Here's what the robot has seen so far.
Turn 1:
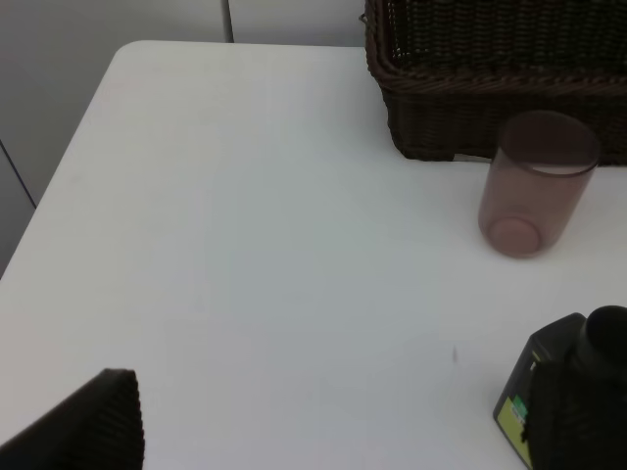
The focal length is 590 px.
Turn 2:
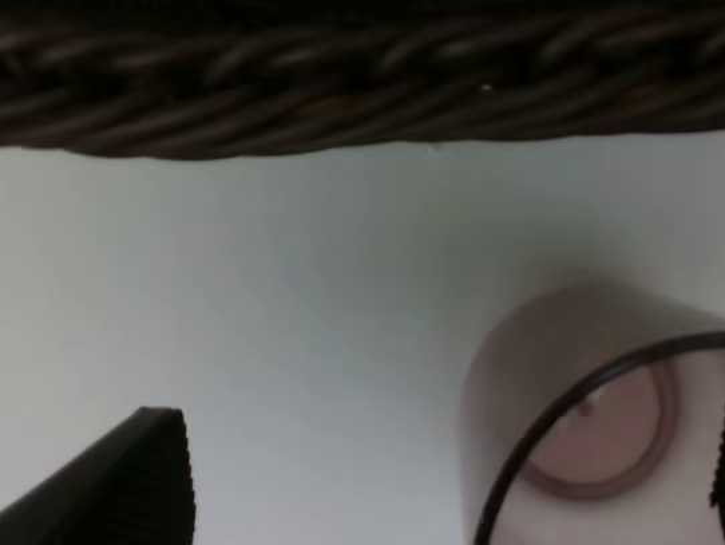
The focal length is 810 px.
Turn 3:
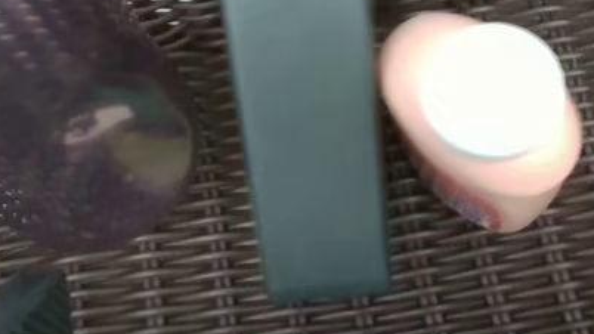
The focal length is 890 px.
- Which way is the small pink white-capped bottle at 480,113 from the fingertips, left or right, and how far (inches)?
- right by 1.2in
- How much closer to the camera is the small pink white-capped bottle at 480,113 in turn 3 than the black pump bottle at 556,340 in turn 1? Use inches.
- 4.5in
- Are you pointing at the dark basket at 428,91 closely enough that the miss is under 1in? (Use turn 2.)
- nope
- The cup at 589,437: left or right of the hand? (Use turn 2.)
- right
